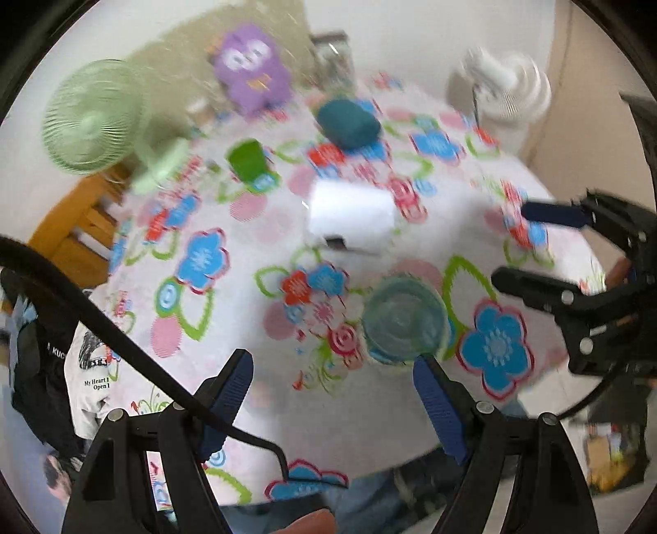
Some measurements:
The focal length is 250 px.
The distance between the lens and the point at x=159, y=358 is 249 mm.
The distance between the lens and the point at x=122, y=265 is 327 mm.
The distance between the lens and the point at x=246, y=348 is 239 mm.
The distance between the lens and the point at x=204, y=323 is 257 mm.
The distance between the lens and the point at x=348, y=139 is 299 mm.
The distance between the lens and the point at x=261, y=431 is 203 mm.
